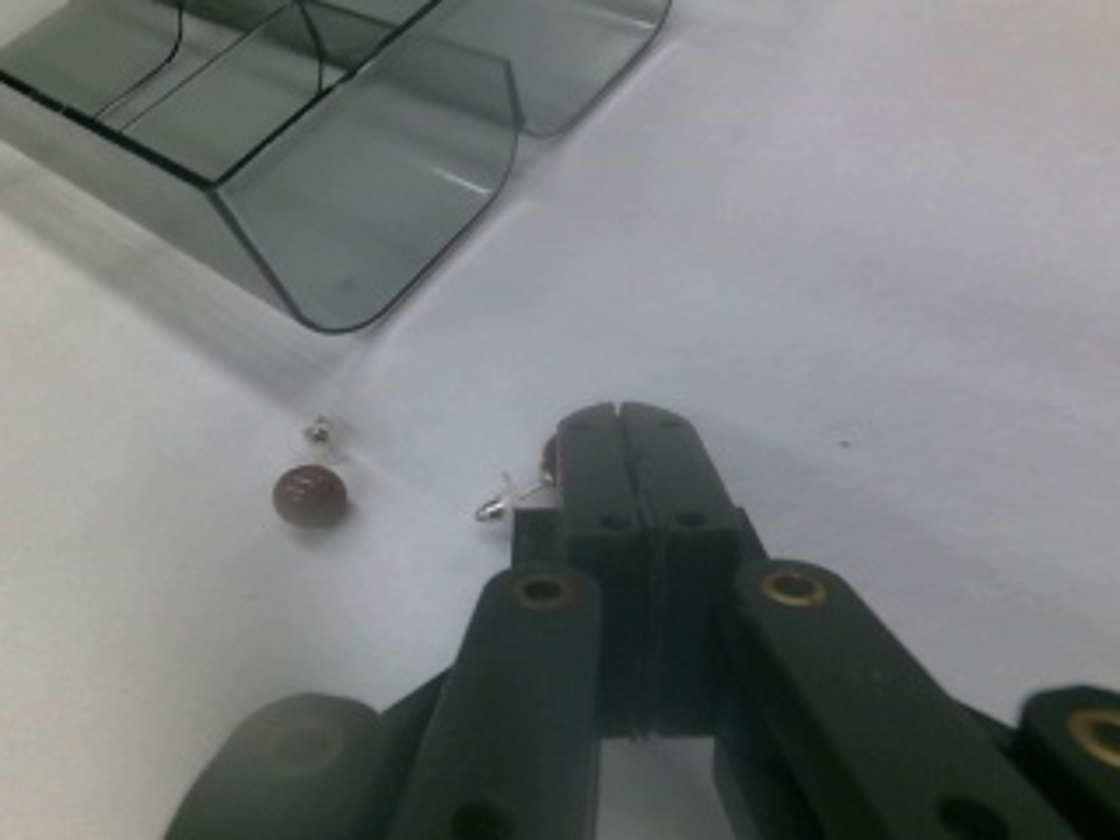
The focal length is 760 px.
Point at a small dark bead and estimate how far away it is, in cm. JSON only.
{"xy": [309, 488], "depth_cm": 11.9}
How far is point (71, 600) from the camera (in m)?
0.13
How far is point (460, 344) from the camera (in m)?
0.14
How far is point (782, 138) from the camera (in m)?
0.16
